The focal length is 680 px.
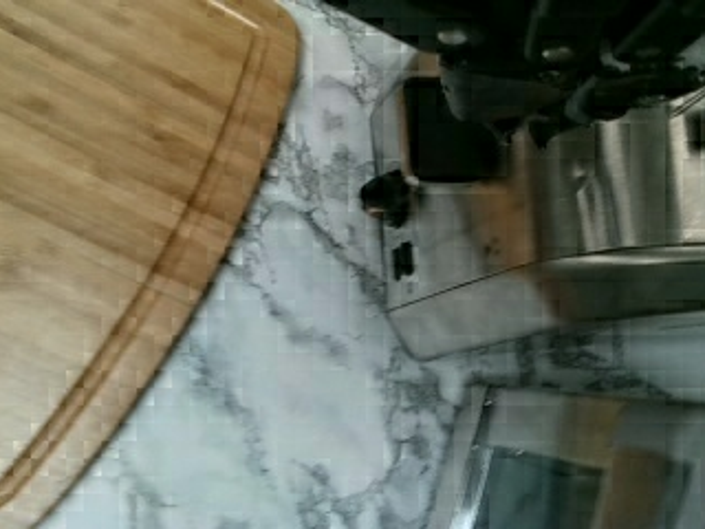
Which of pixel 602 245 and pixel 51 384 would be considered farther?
pixel 51 384

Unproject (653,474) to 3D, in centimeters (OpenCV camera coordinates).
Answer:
(7.2, 5.0, 15.9)

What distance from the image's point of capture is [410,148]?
9.15 inches

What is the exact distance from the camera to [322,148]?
0.39 meters

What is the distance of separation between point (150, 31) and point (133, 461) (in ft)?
0.70

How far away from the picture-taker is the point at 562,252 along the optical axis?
0.725ft

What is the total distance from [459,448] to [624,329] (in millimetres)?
156

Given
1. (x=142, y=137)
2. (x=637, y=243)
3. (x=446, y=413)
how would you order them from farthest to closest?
(x=446, y=413), (x=142, y=137), (x=637, y=243)

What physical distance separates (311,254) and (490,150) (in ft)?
0.51

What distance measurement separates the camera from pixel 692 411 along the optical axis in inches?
6.47

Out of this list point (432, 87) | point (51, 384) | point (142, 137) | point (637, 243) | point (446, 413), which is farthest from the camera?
point (446, 413)

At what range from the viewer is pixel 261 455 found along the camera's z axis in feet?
1.14

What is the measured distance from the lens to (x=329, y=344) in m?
0.37

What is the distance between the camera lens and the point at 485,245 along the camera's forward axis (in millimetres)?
247

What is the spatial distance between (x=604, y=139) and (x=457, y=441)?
0.561ft

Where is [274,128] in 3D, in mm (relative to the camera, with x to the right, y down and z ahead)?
(-41, -71, 361)

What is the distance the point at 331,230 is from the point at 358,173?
0.125 feet

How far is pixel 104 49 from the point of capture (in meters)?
0.34

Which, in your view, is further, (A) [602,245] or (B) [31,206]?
(B) [31,206]

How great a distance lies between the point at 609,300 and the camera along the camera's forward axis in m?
0.22

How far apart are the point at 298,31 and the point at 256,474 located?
235mm

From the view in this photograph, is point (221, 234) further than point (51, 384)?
Yes

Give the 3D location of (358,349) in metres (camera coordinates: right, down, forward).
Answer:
(0.003, 0.046, 0.370)
